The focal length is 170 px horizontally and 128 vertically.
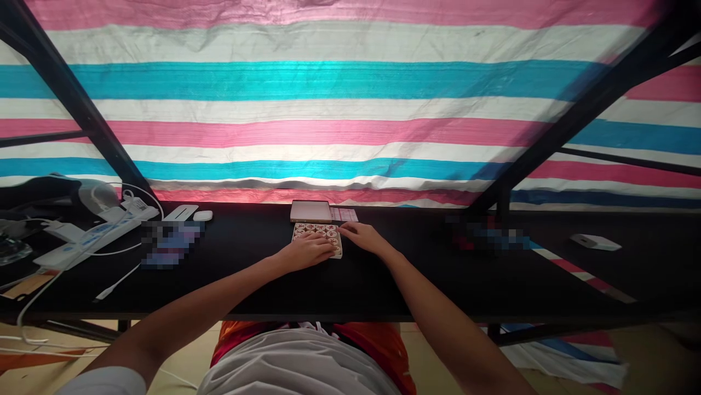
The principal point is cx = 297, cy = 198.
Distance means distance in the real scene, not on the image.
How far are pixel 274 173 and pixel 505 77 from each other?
1.864ft

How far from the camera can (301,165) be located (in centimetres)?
49.9

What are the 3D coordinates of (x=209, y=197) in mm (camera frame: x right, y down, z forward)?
(-306, -5, 606)

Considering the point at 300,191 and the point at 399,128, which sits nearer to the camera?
the point at 399,128

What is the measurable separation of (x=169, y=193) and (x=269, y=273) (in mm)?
515

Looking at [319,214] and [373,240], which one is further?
[319,214]

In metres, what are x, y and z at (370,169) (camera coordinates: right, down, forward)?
(0.219, -0.116, 0.522)

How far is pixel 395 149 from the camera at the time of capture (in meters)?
0.487

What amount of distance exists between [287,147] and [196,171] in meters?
0.281

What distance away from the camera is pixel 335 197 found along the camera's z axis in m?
0.582

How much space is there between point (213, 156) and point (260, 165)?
12.5cm

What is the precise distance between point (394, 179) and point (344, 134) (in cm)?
23.9

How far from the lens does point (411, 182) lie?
529 mm

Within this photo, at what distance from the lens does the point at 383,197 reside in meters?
0.594

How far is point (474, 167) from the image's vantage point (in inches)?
19.46

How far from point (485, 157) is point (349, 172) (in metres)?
0.351

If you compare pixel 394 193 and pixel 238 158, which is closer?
pixel 238 158

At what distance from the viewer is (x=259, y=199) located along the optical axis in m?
0.609

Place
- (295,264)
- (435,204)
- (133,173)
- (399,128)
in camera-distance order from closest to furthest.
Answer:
(295,264), (399,128), (133,173), (435,204)

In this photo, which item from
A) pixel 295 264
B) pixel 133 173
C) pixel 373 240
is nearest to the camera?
pixel 295 264

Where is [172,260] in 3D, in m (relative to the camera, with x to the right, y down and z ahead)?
(-0.287, 0.188, 0.401)

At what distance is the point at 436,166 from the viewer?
0.487 metres

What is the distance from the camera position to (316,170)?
0.513 meters
